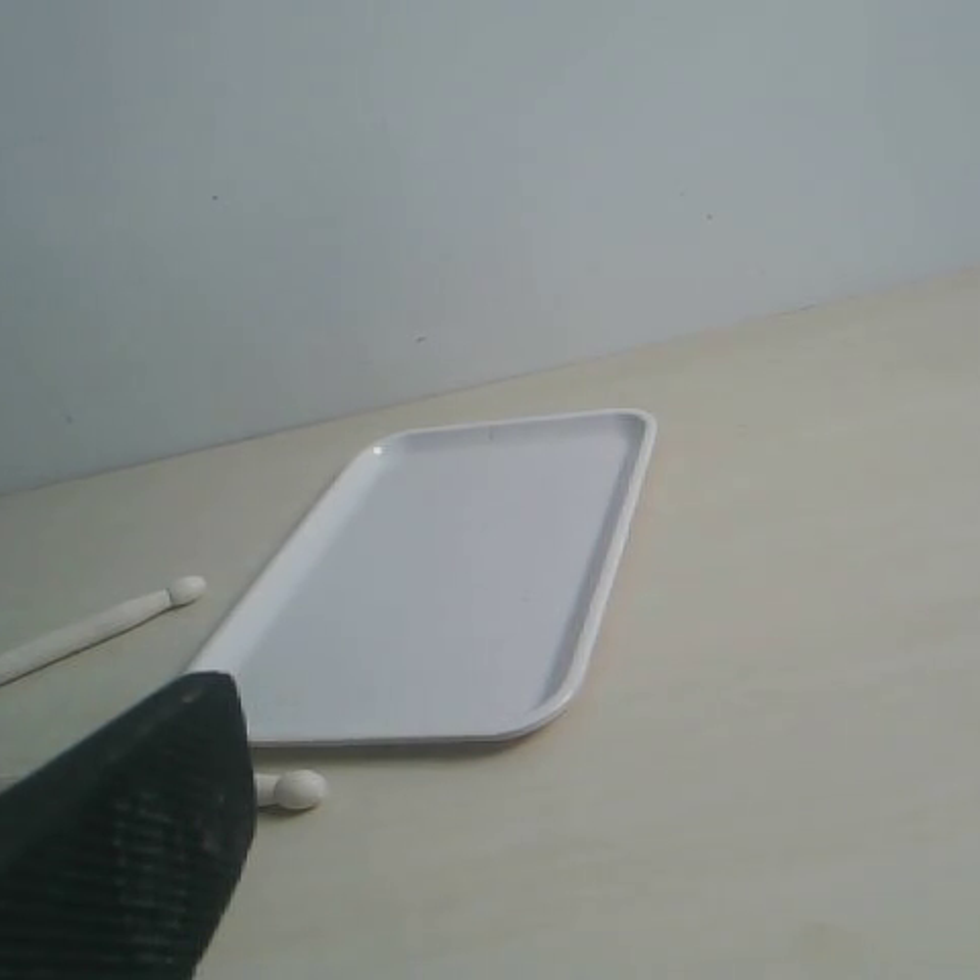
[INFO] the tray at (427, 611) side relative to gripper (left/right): left
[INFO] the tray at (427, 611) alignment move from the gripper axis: 96 millimeters left, 169 millimeters down
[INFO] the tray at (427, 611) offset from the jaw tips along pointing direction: 330 millimeters
